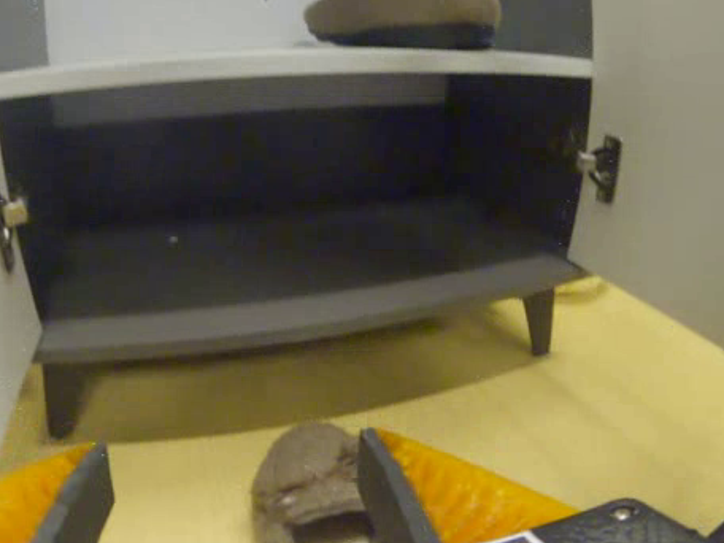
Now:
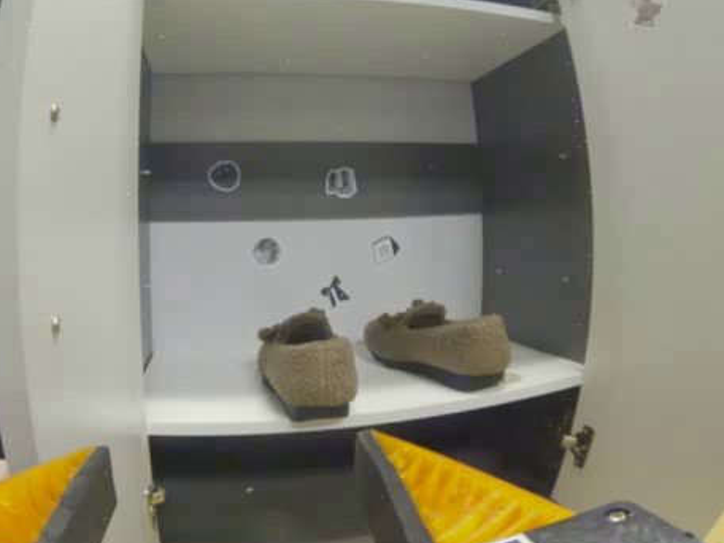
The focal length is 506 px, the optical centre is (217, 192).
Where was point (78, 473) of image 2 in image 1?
on the gripper
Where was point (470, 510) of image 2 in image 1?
on the gripper
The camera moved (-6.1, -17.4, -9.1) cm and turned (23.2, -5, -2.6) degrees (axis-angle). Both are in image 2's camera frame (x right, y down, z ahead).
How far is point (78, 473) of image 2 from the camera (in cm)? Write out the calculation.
In image 1: it moves with the camera, so can't triangulate
Depth by eye ≈ 12.9 cm
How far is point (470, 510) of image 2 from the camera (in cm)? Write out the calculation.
In image 1: it moves with the camera, so can't triangulate
Depth by eye ≈ 8.9 cm
